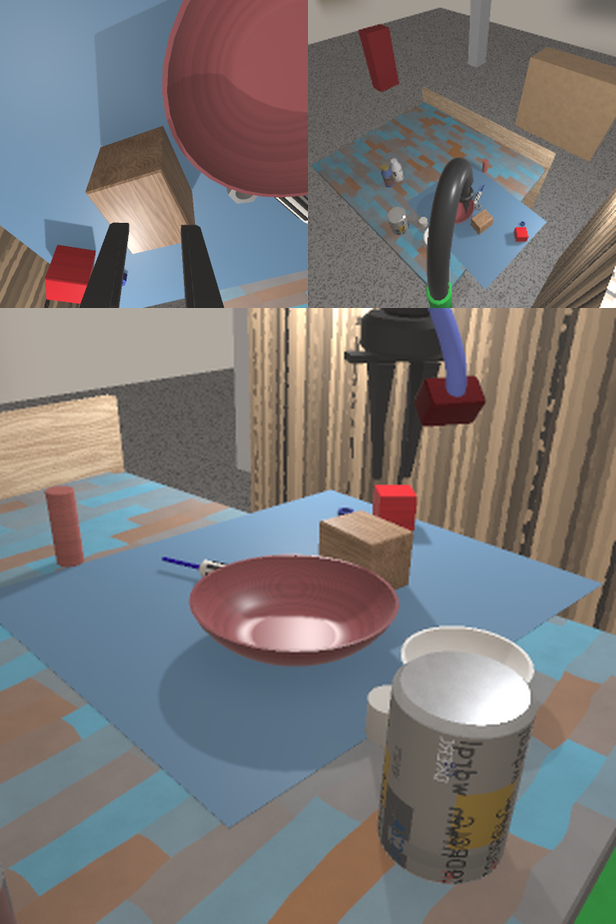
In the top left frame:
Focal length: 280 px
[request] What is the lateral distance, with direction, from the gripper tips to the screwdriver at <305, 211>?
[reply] 5 inches to the right
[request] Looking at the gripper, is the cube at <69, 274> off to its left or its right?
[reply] left
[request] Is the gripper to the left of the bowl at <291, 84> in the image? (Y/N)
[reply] Y
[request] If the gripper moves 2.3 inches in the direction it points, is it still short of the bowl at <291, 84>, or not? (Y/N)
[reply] Y
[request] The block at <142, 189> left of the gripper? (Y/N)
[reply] Y
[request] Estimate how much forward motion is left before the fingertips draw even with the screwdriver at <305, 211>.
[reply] around 5 inches
